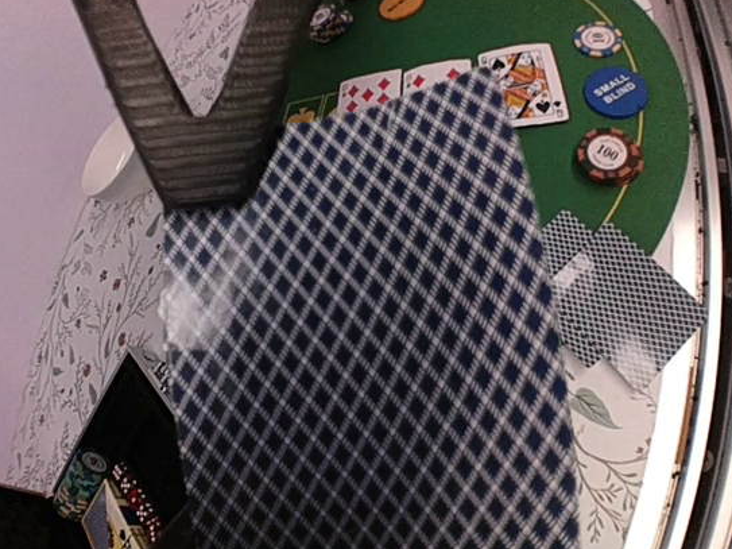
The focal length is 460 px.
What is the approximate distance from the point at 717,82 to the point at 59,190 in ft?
2.505

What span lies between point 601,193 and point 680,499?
192 mm

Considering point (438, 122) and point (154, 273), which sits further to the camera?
point (154, 273)

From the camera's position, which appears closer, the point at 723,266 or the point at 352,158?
the point at 352,158

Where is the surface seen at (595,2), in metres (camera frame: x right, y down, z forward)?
(0.199, -0.231, 0.314)

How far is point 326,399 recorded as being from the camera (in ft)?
0.214

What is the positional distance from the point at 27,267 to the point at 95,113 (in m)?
0.250

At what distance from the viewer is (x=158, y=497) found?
1.079 feet

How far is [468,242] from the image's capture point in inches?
2.54

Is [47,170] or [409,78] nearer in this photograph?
[409,78]

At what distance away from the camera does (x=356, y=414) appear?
6.4 cm

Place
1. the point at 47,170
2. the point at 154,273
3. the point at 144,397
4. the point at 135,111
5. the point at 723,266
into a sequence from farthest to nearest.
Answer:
1. the point at 47,170
2. the point at 154,273
3. the point at 144,397
4. the point at 723,266
5. the point at 135,111

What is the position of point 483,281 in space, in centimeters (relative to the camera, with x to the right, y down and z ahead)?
(1.6, 0.1, 6.3)

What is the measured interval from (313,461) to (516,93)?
1.072 feet

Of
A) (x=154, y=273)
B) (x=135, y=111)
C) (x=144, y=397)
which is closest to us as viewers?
(x=135, y=111)

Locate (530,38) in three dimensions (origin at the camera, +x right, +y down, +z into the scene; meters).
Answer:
(0.138, -0.194, 0.330)

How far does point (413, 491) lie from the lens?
0.198 feet

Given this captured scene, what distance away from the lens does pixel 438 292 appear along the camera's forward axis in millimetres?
64

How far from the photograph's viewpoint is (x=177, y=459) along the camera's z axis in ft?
1.110

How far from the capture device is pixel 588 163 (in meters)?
0.263

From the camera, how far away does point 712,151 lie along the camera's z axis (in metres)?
0.254

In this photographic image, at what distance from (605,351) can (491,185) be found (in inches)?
8.30

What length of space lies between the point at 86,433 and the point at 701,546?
0.494 m
